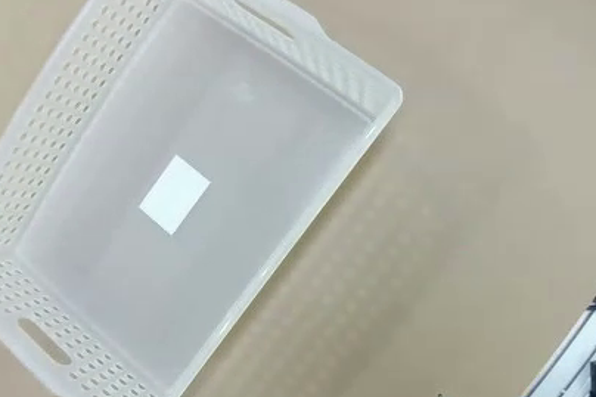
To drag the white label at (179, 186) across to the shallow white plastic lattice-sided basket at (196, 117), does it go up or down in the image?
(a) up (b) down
(a) up
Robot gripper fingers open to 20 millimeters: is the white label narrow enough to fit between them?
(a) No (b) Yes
(a) No
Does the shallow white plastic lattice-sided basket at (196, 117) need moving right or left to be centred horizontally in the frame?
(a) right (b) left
(a) right
